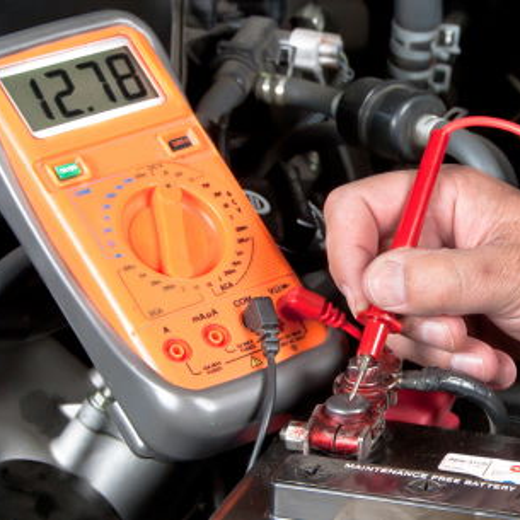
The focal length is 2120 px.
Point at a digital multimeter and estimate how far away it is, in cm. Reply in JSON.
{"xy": [127, 224], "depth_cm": 87.5}
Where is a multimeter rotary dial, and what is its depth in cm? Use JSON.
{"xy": [178, 232], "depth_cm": 88.5}
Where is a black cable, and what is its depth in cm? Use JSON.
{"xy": [270, 348], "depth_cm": 85.9}
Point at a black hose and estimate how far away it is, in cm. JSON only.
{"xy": [236, 70], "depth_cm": 105.3}
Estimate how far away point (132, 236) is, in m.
0.874
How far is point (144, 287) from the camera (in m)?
0.859
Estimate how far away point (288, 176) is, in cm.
109.8
